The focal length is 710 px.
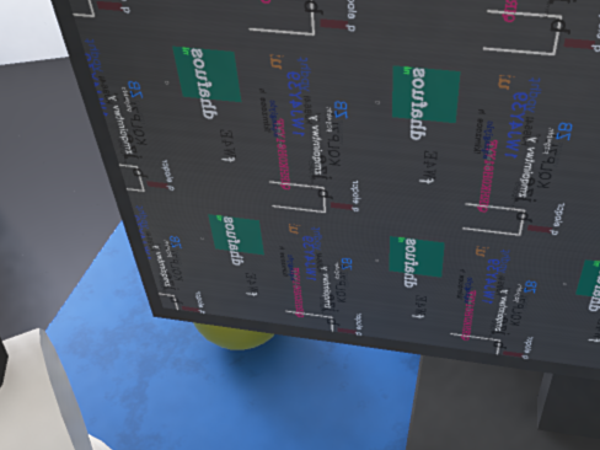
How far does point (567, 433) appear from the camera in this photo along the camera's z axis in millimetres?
442

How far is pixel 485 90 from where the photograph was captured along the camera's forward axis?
0.933 ft

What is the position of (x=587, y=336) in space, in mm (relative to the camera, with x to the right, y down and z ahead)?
(153, 59, 364)

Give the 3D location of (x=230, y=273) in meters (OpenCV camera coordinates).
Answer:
(-0.038, 0.027, 0.402)

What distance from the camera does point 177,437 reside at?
0.478 meters

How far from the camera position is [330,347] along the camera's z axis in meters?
0.523

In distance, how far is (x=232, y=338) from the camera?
49.4 centimetres

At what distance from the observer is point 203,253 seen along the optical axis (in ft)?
1.299

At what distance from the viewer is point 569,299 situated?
1.146ft

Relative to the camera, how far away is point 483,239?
337mm

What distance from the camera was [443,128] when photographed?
11.88 inches

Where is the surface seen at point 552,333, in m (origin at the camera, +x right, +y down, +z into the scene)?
(0.136, 0.059, 0.369)
